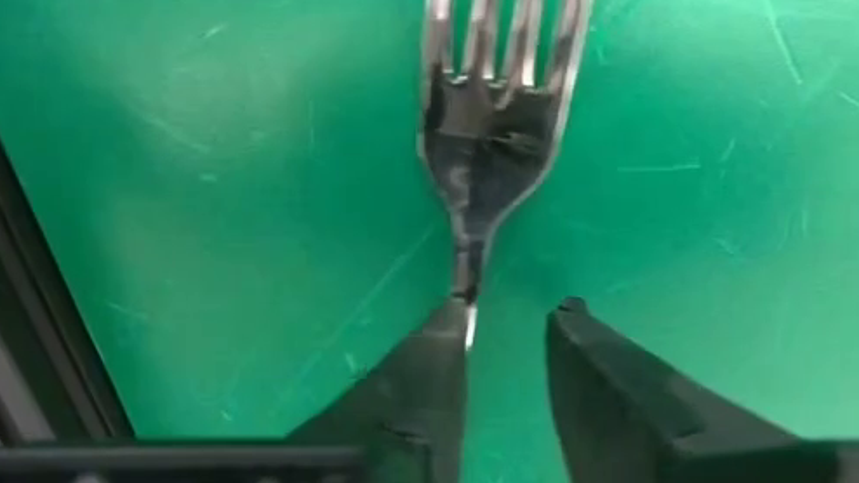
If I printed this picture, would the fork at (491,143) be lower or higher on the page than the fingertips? Higher.
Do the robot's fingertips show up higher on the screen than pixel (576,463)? Yes.
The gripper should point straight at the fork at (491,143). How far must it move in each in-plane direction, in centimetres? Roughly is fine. 0 cm left, then 3 cm up.
